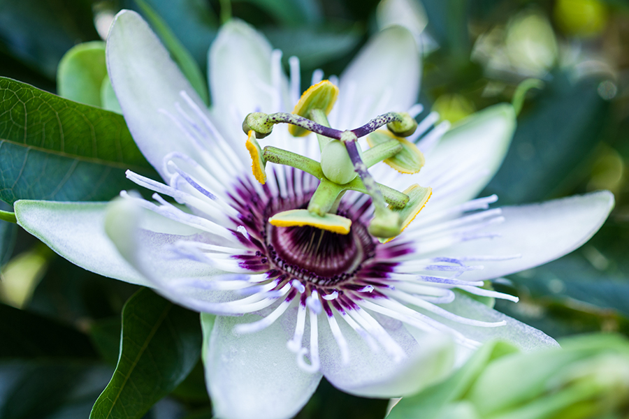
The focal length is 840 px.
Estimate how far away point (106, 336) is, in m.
0.12
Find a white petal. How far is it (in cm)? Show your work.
Position in the image: (535, 234)
Endpoints: (428, 256), (612, 203)
Size in the image = sqrt((612 - 428)**2 + (256 - 203)**2) = 191 px
Actual size ~ 2.8 cm
Distance = focal length * actual size / size in the image = 840 * 2.8 / 191 = 12.3 cm
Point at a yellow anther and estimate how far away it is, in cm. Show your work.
Position in the image: (312, 221)
Endpoints: (268, 218), (351, 225)
Size in the image = sqrt((351 - 268)**2 + (225 - 218)**2) = 83 px
Actual size ~ 1.1 cm
Distance = focal length * actual size / size in the image = 840 * 1.1 / 83 = 11.1 cm
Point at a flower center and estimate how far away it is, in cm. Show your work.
Position in the image: (316, 246)
Endpoints: (263, 234), (370, 258)
Size in the image = sqrt((370 - 263)**2 + (258 - 234)**2) = 110 px
Actual size ~ 1.6 cm
Distance = focal length * actual size / size in the image = 840 * 1.6 / 110 = 12.2 cm
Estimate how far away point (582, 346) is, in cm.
8.3
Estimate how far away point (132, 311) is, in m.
0.11
